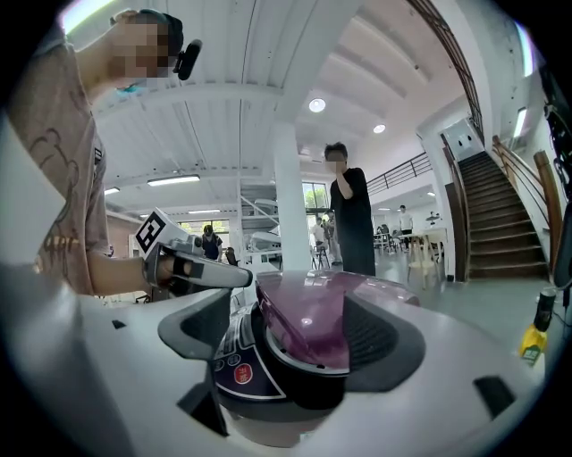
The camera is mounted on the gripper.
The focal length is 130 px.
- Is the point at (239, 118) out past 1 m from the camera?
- yes
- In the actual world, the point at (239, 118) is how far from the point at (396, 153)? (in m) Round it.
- 6.8 m
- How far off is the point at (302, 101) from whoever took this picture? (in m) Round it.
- 1.2 m
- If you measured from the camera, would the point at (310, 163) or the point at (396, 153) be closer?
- the point at (396, 153)
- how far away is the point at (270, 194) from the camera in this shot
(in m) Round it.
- 2.0 m
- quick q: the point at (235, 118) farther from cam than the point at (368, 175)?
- no
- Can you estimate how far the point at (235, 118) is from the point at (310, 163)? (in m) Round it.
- 6.0 m
